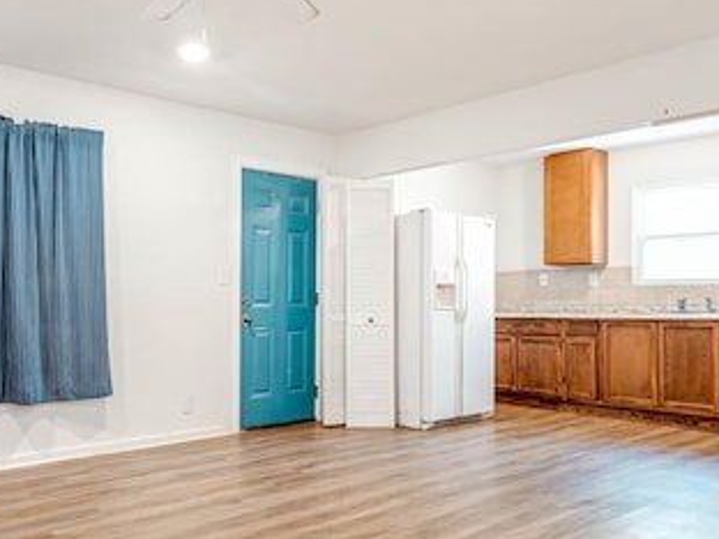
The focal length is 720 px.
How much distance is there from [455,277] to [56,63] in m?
3.60

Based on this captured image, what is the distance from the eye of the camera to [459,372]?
249 inches

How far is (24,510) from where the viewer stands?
10.9 feet

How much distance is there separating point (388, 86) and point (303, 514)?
2990mm

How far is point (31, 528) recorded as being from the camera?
10.0 ft

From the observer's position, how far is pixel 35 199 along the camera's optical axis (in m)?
4.31

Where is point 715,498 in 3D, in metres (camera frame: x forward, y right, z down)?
(4.01, 1.83, 1.20)

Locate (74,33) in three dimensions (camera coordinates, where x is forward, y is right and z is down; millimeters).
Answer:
(3870, -1591, -1317)

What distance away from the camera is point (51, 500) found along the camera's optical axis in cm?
349

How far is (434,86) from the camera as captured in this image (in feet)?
16.8

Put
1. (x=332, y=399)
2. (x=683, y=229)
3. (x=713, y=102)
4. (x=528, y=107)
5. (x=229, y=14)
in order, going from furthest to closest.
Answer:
(x=683, y=229) → (x=332, y=399) → (x=528, y=107) → (x=713, y=102) → (x=229, y=14)

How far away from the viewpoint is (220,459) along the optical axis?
4.58m

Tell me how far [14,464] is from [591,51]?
429 centimetres

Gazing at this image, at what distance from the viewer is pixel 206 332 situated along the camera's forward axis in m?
5.33

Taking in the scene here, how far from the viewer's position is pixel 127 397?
4.84 metres

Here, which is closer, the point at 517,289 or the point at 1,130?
the point at 1,130

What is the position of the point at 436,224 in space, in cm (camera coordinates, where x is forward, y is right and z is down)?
(619, 61, -37)

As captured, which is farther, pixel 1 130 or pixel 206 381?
pixel 206 381

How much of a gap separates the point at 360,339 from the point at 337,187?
1.32 metres

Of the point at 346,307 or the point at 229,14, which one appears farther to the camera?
the point at 346,307

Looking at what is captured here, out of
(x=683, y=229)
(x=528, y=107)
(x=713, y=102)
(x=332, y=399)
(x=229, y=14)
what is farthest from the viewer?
(x=683, y=229)

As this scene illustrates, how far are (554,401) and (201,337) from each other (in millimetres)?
3749

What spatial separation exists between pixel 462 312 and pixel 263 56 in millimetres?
2961
